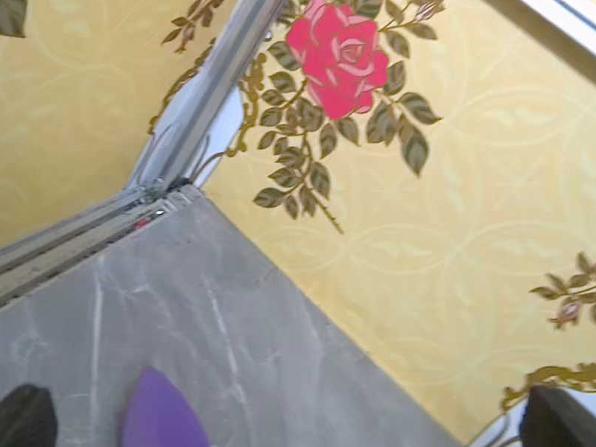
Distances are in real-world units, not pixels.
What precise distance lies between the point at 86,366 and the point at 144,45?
0.253 meters

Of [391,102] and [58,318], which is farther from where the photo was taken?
[391,102]

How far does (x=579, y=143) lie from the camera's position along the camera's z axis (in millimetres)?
491

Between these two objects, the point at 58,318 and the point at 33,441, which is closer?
the point at 33,441

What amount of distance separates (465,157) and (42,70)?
1.347ft

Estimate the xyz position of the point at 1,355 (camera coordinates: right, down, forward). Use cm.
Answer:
(-21.2, 8.5, 36.8)

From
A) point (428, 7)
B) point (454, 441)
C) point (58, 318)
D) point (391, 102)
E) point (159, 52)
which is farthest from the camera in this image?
point (454, 441)

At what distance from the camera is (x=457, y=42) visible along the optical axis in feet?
1.625

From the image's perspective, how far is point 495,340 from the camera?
0.588 m

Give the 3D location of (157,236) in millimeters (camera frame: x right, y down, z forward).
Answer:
(-151, 9, 541)

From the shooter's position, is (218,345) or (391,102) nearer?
(218,345)

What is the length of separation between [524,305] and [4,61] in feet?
1.750

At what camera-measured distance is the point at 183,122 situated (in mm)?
592

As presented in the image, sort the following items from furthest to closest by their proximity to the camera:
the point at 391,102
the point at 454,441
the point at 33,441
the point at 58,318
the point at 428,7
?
the point at 454,441 > the point at 391,102 > the point at 428,7 > the point at 58,318 > the point at 33,441

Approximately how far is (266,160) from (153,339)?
247mm

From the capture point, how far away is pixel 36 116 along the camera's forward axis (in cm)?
37.2

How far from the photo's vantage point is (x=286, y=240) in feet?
2.092

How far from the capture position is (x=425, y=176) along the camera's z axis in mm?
554

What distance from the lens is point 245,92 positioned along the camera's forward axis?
1.939 ft

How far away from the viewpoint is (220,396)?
1.497 ft

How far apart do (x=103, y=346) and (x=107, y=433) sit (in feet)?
0.219

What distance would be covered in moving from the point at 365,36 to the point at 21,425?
50.1cm

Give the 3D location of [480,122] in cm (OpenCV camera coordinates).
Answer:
(18.8, -10.1, 51.5)
